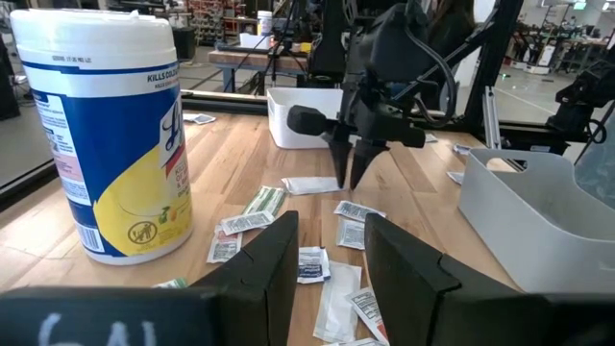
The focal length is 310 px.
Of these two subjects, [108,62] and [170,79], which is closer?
[108,62]

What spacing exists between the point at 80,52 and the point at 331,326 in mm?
277

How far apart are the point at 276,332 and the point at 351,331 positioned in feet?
0.700

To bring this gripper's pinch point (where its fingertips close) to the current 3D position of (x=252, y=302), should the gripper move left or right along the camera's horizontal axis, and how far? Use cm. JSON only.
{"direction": "left", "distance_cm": 1.8}

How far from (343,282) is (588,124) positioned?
0.812 m

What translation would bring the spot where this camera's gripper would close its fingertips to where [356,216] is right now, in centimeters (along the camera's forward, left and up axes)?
(28.8, -4.8, -3.3)

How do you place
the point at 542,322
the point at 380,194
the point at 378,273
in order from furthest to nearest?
the point at 380,194
the point at 378,273
the point at 542,322

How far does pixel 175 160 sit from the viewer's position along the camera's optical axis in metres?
0.285

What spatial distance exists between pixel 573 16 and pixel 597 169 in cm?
436.6

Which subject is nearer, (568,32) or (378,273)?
(378,273)

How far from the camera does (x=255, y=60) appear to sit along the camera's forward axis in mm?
1869

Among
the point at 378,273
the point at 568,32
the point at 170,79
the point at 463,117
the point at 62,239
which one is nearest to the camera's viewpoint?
the point at 378,273

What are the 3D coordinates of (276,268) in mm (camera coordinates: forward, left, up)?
(65, 7, -19)

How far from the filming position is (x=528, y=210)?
288 millimetres

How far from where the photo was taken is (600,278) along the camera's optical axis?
26.6cm

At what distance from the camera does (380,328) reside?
0.255m

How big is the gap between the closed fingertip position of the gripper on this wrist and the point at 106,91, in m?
0.214

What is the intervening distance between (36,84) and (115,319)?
0.839ft

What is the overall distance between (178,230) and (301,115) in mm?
192

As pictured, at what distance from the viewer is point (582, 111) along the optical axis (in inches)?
28.44

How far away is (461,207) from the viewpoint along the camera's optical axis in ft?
1.387

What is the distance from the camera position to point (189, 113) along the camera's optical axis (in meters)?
0.729

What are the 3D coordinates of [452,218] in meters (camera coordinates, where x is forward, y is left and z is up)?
(0.410, -0.188, -0.056)

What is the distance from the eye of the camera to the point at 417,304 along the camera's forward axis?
6.9 centimetres

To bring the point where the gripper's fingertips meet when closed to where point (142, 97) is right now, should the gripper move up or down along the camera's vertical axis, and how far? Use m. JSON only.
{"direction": "up", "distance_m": 0.080}

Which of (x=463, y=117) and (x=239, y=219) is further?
(x=463, y=117)

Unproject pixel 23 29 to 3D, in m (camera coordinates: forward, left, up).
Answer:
(0.198, 0.184, 0.094)
